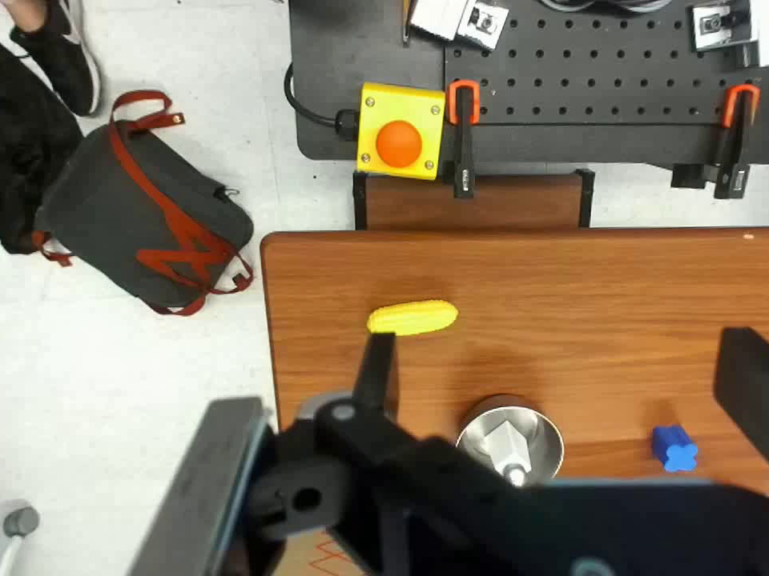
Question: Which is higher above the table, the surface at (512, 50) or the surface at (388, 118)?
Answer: The surface at (388, 118).

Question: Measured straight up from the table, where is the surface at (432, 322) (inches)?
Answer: About 1.0 inches.

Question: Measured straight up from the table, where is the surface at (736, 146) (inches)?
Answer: About 0.6 inches.

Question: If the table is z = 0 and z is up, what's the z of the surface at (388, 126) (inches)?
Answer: About 1.9 inches.

